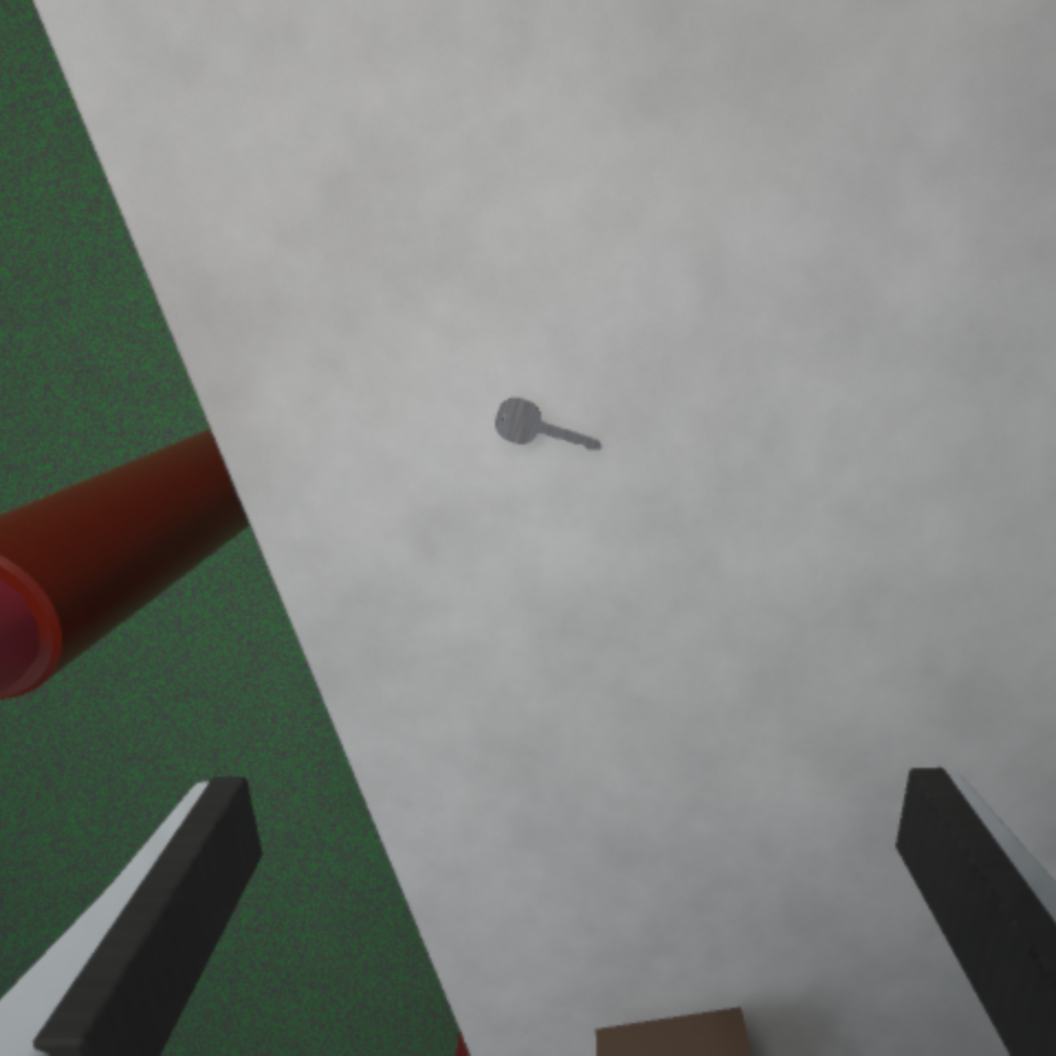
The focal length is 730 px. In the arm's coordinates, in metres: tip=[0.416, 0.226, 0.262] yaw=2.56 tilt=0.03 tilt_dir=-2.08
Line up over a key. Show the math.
Key: pixel (531, 425)
Where the gripper would land: (573, 450)
Error right in the picture: about -0.021 m
Error up in the picture: about 0.014 m
Picture right, in the arm's axes = (cos(yaw), sin(yaw)) = (cos(2.56), sin(2.56)) = (-0.836, 0.549)
Picture up, in the arm's axes = (-sin(yaw), cos(yaw)) = (-0.549, -0.836)
Move = error right * picture right + error up * picture up = -0.021 * (-0.836, 0.549) + 0.014 * (-0.549, -0.836) = (0.010, -0.023) m
New position = tip + move = (0.416, 0.226) + (0.010, -0.023) = (0.426, 0.203) m
Length of the move = sqrt(0.010^2 + (-0.023)^2) = 0.025 m
Lined up already (within 0.02 m)? 0.025 >= 0.02, so no
